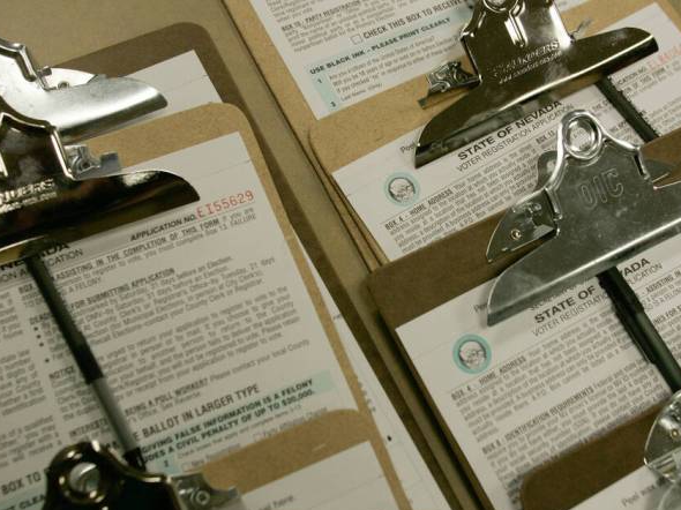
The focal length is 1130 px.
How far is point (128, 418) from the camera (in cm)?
53.5
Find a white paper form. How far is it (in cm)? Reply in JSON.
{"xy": [390, 426], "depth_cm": 55.5}
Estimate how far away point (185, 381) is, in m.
0.543
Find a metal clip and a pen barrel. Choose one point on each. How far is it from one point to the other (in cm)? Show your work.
Metal clip: at (593, 216), depth ≈ 58.2 cm
Pen barrel: at (85, 359), depth ≈ 53.5 cm
Offset in the image plane ≈ 25.8 cm
Depth offset = 58.2 - 53.5 = 4.7 cm
Total distance = √(offset in the image plane² + depth offset²) = √(25.8² + 4.7²) = 26.2 cm
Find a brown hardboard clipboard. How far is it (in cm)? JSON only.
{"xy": [227, 92], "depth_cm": 60.1}
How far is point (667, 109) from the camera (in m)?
0.632
